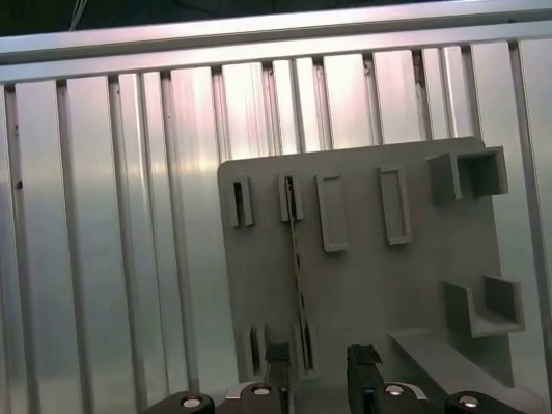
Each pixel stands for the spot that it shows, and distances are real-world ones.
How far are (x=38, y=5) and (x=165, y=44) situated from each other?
3.707 ft

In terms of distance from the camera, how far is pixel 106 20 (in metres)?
1.164

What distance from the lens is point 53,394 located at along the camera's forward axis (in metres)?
0.313

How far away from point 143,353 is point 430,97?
0.972 feet

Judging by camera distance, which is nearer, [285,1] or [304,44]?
[304,44]

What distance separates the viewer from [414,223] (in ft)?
1.010

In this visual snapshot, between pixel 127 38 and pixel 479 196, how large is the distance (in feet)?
0.969

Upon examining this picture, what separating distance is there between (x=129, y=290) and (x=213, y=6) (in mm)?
1053

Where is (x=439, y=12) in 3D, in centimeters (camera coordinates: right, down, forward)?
(13.0, -15.5, 31.8)

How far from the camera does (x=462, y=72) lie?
319 millimetres

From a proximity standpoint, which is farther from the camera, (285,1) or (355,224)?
(285,1)

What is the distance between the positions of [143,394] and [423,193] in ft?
0.855

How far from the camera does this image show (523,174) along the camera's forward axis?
31.6 cm

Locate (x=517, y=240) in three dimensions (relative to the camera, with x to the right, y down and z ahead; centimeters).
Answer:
(19.0, 2.6, 31.5)

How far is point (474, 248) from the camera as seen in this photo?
307 millimetres

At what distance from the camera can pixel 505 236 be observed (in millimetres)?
315

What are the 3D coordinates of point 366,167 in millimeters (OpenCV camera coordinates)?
(69, -30, 309)

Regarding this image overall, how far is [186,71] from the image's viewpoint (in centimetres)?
32.0

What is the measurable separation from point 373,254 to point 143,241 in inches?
6.85

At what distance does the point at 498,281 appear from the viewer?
0.941 feet
